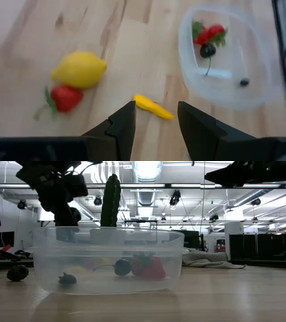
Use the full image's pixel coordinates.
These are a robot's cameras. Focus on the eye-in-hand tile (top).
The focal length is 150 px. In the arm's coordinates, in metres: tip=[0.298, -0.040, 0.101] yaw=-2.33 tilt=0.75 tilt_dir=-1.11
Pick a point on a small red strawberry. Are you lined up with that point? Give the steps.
Small red strawberry: pixel (65, 98)
Where the gripper would land if it went straight down: (130, 118)
Error right in the image ≈ -0.082 m
Error up in the image ≈ 0.021 m
Image right, in the arm's axes = (cos(yaw), sin(yaw)) = (cos(-2.33), sin(-2.33)) = (-0.688, -0.725)
Image up, in the arm's axes = (-sin(yaw), cos(yaw)) = (0.725, -0.688)
Move = error right * image right + error up * image up = -0.082 * (-0.688, -0.725) + 0.021 * (0.725, -0.688) = (0.072, 0.045) m
Target = tip + move = (0.298, -0.040) + (0.072, 0.045) = (0.370, 0.005) m
Length of the move = sqrt(0.072^2 + 0.045^2) = 0.085 m
Lined up (within 0.02 m)? 0.085 >= 0.02, so no
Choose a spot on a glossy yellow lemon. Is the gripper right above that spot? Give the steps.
Glossy yellow lemon: pixel (80, 69)
Where the gripper would land if it went straight down: (130, 118)
Error right in the image ≈ -0.068 m
Error up in the image ≈ 0.054 m
Image right, in the arm's axes = (cos(yaw), sin(yaw)) = (cos(-2.33), sin(-2.33)) = (-0.688, -0.725)
Image up, in the arm's axes = (-sin(yaw), cos(yaw)) = (0.725, -0.688)
Move = error right * image right + error up * image up = -0.068 * (-0.688, -0.725) + 0.054 * (0.725, -0.688) = (0.086, 0.012) m
Target = tip + move = (0.298, -0.040) + (0.086, 0.012) = (0.384, -0.028) m
Length of the move = sqrt(0.086^2 + 0.012^2) = 0.087 m
Lined up (within 0.02 m)? 0.087 >= 0.02, so no
